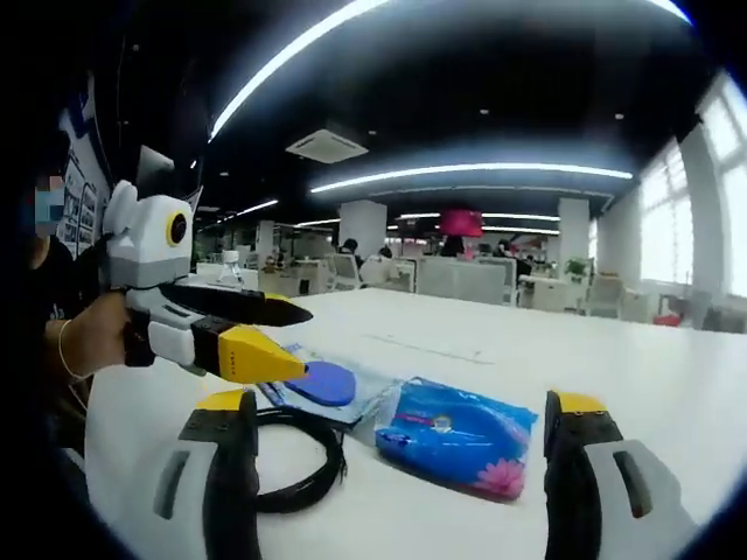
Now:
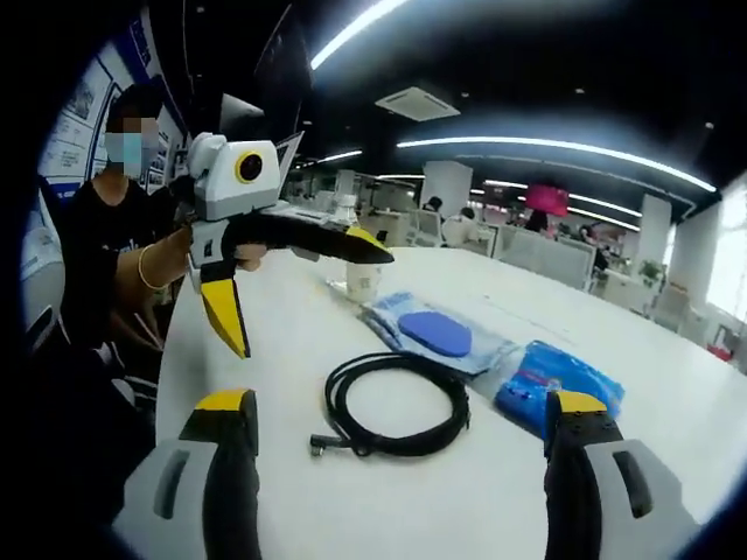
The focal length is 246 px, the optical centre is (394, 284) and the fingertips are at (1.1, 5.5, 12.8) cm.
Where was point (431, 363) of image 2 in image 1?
[308, 415]
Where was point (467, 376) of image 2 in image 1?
[345, 425]
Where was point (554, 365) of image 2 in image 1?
[435, 402]
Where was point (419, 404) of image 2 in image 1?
[297, 458]
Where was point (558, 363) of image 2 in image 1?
[440, 399]
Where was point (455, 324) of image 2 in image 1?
[340, 370]
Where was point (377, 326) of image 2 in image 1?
[261, 381]
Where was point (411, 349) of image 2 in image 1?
[290, 402]
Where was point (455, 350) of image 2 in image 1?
[335, 399]
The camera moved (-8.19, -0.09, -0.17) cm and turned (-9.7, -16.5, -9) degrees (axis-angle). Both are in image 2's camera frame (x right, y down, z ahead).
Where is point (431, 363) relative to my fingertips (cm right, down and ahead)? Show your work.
Same point in image 1: (308, 415)
Lens distortion: too large to triangulate
Depth ≈ 26.5 cm
Right of the camera ≈ 4.1 cm
Down from the camera ≈ 8.9 cm
From the fingertips = (right, down, depth) − fingertips = (4.1, 8.9, 26.5) − (1.1, 5.5, 12.8) = (3.0, 3.4, 13.7) cm
Between the fingers? no
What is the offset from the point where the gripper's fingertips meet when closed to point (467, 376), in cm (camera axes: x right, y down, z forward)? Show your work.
Same point in image 1: (345, 425)
Lens distortion: too large to triangulate
Depth ≈ 24.9 cm
Right of the camera ≈ 8.0 cm
Down from the camera ≈ 10.1 cm
From the fingertips = (right, down, depth) − fingertips = (8.0, 10.1, 24.9) − (1.1, 5.5, 12.8) = (6.9, 4.6, 12.1) cm
Between the fingers? no
